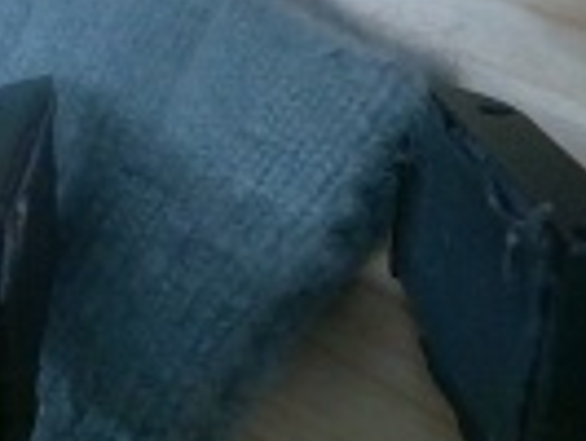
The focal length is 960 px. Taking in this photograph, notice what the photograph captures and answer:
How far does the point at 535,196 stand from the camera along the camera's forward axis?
0.249ft

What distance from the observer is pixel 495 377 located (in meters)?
0.081

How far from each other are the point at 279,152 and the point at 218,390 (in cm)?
2.3

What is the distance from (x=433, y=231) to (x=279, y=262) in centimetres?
1.4

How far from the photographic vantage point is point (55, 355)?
0.092 m

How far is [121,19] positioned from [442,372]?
1.82 inches

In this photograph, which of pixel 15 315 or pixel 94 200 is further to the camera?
pixel 94 200

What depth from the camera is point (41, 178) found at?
3.40 inches

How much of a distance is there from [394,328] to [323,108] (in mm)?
29

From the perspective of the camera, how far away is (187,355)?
0.091 meters

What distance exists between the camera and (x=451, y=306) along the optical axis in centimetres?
8.7

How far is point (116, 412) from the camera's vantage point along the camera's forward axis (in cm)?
9.1

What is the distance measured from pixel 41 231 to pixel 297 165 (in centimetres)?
2.5

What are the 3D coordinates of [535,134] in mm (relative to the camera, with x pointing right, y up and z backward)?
(20, 8, -87)

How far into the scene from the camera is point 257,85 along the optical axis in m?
0.093

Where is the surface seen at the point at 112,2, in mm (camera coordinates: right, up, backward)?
(-19, 23, -97)

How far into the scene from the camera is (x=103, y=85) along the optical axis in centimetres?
9.6

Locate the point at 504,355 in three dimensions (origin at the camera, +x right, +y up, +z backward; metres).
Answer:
(0.016, -0.010, -0.079)

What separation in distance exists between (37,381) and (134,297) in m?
0.013
